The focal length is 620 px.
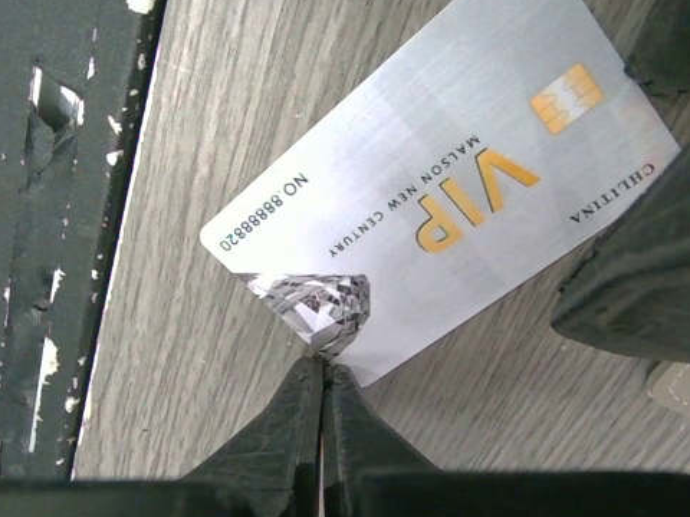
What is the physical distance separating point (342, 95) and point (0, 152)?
72 mm

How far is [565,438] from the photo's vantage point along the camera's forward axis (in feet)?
0.50

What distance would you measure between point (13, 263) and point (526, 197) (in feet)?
0.37

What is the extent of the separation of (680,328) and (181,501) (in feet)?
0.22

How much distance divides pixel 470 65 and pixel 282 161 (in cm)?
4.0

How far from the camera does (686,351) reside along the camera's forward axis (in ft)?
0.26

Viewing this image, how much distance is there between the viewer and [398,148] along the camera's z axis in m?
0.12

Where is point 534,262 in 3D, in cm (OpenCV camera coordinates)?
(4.0, 0.1, 13.2)

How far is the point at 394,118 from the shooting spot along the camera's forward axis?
0.396ft

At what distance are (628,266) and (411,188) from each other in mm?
63

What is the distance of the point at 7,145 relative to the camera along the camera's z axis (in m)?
0.13

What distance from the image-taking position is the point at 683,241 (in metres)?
0.06

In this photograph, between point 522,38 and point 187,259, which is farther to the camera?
point 187,259

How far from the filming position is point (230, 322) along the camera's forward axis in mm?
144

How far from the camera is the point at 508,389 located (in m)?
0.15

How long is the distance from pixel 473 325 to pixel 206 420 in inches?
2.84

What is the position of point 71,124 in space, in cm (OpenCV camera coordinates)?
(-5.5, -2.7, 12.5)

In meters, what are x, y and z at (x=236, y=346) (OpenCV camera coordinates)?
(-0.026, 0.021, 0.147)

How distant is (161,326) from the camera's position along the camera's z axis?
0.14 metres
